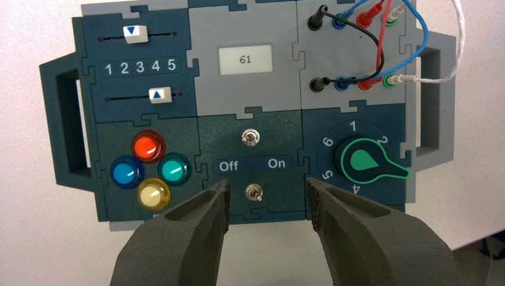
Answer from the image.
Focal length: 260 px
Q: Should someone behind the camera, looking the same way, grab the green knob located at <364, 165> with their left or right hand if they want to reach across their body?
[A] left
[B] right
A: A
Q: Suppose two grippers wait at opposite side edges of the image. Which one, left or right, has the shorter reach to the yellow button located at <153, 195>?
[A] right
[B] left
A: B
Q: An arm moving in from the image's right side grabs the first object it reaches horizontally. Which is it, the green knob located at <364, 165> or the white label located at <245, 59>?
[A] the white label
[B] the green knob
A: B
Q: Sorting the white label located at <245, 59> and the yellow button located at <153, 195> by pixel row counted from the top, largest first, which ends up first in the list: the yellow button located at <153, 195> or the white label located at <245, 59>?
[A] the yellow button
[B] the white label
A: A
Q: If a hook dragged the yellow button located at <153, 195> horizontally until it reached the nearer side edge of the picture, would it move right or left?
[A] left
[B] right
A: A
